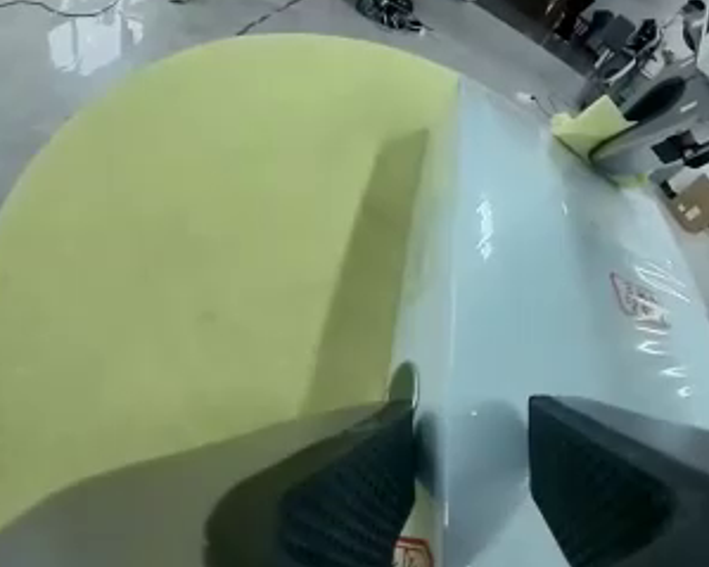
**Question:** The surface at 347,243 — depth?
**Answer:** 19.3 cm.

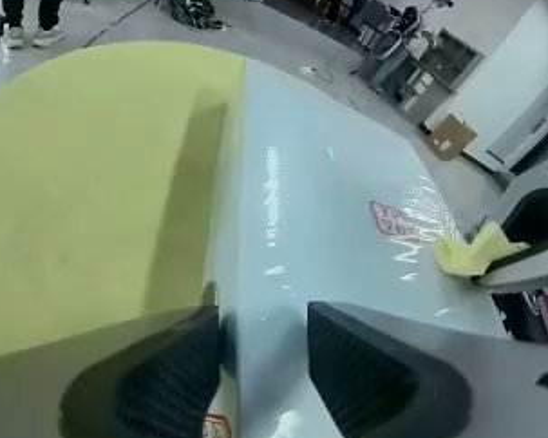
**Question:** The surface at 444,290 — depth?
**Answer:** 18.4 cm.

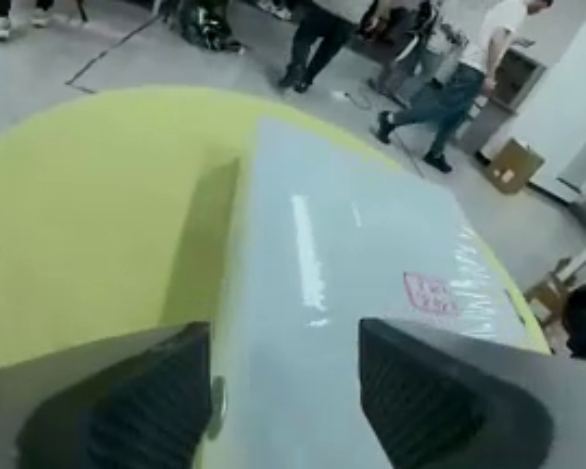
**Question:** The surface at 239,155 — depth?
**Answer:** 32.4 cm.

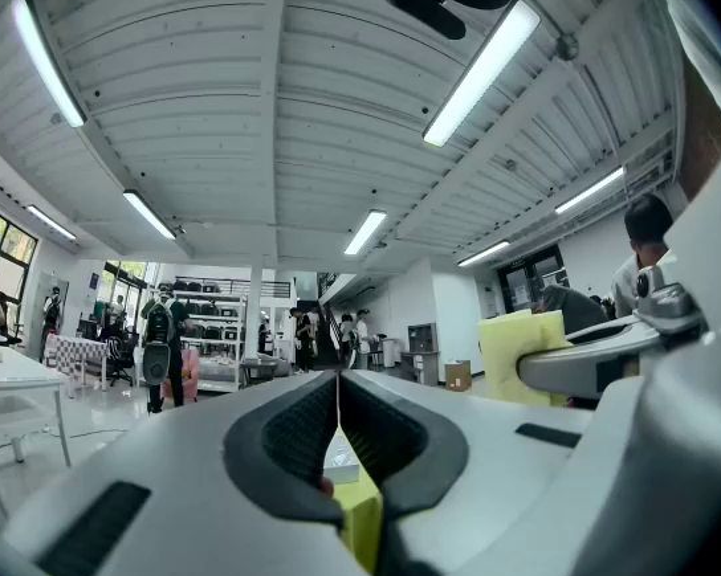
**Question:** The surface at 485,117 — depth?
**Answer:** 136.6 cm.

